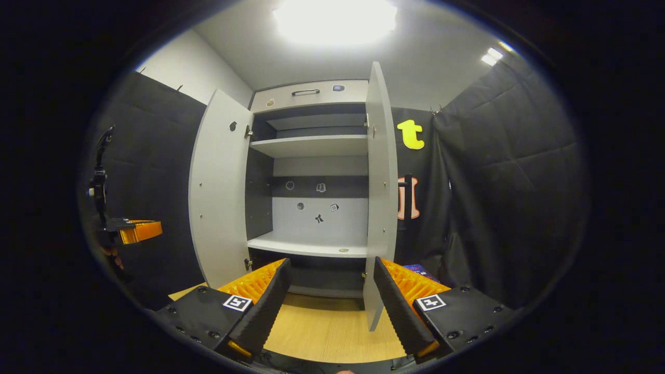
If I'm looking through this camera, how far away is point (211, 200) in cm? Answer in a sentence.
The depth of point (211, 200) is 42.6 cm.
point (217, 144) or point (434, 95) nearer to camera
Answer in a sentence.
In the depth comparison of point (217, 144) and point (434, 95), the closer one is point (217, 144).
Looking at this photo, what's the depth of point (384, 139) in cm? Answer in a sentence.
Seen from the camera, point (384, 139) lies at a depth of 29.9 cm.
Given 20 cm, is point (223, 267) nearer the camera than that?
No.
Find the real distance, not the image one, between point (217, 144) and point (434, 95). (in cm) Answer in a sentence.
Point (217, 144) and point (434, 95) sit about 171.1 cm from each other.
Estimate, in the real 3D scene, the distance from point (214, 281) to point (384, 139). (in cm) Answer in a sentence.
In the real scene, point (214, 281) and point (384, 139) are separated by 67.4 cm, point to point.
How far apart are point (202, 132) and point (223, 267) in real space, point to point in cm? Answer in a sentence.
Measured in 3D, the distance from point (202, 132) to point (223, 267) is 50.9 cm.
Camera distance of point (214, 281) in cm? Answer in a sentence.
The estimated depth of point (214, 281) from the camera is 36.5 cm.
